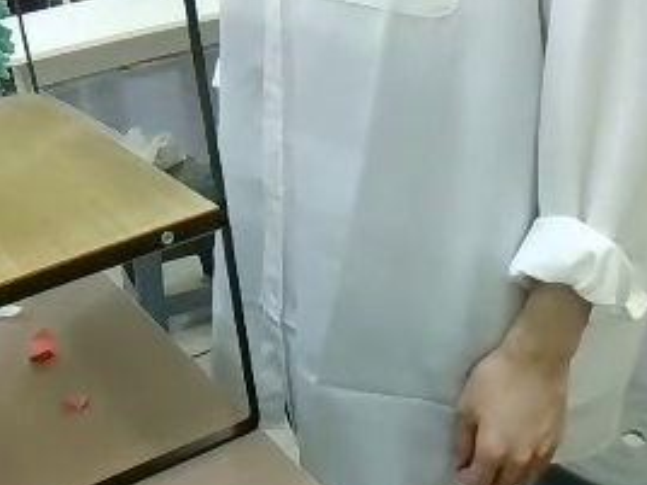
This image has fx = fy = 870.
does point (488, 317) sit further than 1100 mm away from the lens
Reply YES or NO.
NO.
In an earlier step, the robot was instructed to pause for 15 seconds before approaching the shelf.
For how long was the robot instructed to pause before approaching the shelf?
The robot was instructed to pause for 15 seconds.
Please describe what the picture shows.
A person in a long white coat stands beside a dark-framed structure with a yellowish-brown upper panel and a lower surface on which small red scraps lie.
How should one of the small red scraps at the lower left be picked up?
Gently, with a light pinch.
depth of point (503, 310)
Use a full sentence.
In camera coordinates, point (503, 310) has a depth of 608 mm.
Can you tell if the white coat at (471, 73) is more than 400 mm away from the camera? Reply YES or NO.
YES.
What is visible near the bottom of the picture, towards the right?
It is a person's bare hand.
